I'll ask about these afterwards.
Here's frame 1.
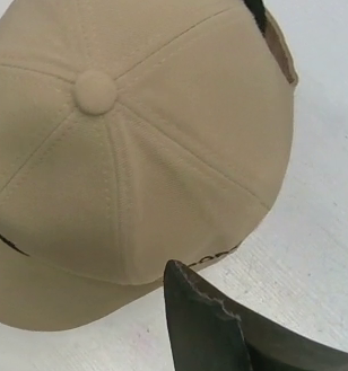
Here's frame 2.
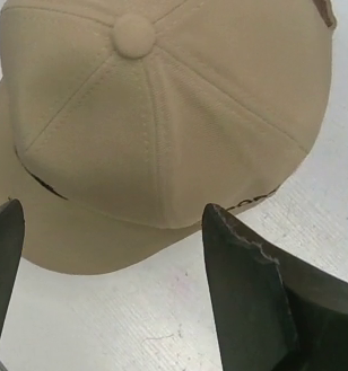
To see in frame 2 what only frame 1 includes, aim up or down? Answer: up
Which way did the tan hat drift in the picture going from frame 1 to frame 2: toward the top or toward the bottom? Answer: toward the top
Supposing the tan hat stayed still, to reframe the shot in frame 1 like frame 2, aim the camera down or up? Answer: down
